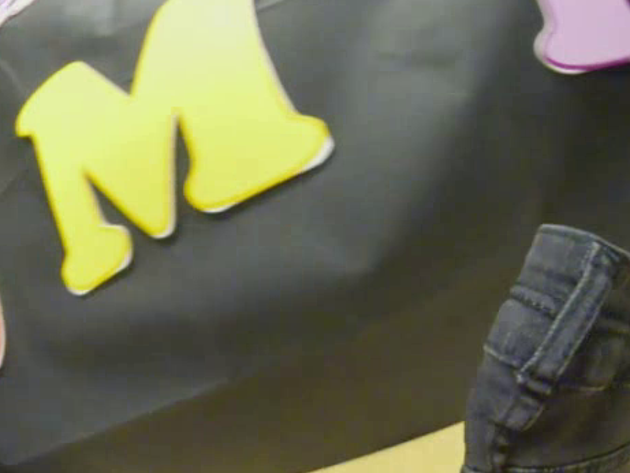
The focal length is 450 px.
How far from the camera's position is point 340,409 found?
0.440 m

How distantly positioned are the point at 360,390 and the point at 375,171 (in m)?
0.252

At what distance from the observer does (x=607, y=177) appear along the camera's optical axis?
15.52 inches

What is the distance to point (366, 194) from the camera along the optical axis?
0.418 meters

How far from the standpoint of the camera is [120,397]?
488mm

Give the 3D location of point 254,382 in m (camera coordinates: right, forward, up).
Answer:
(-0.073, 0.451, -0.170)

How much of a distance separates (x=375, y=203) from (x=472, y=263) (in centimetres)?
11.5

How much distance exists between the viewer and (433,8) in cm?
39.5

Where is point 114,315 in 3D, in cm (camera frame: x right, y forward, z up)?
(-24.3, 47.3, -8.6)

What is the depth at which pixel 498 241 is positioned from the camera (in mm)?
403

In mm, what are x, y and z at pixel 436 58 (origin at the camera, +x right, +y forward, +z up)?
(104, 404, 209)

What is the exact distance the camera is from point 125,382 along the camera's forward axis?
0.483 metres

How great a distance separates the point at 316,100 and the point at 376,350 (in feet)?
0.945

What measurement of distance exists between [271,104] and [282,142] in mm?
48

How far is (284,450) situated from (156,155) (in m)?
0.394

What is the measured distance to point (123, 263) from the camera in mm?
467

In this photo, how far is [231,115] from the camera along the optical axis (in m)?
0.435

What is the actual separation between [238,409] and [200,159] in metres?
0.302
